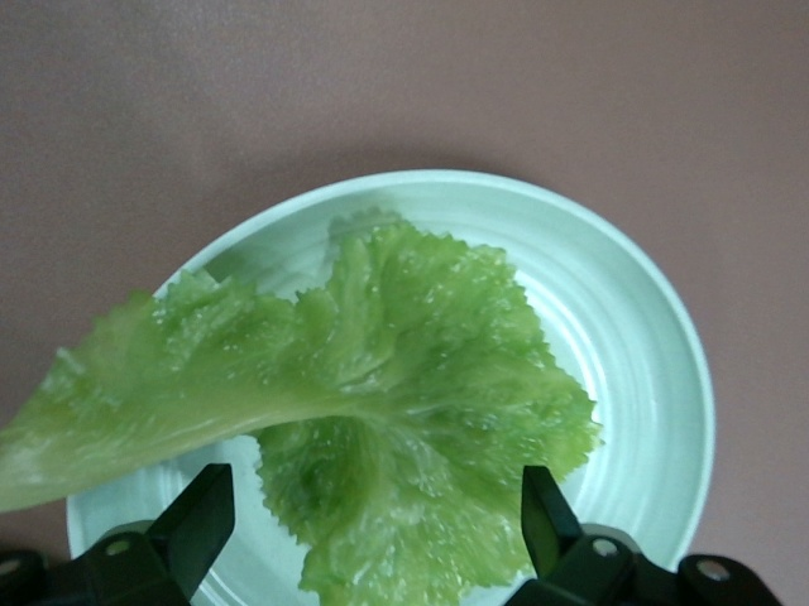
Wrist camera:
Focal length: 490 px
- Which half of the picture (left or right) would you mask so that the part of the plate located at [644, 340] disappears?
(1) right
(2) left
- 1
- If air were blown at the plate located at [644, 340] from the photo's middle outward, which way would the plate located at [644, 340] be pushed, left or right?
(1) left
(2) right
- 2
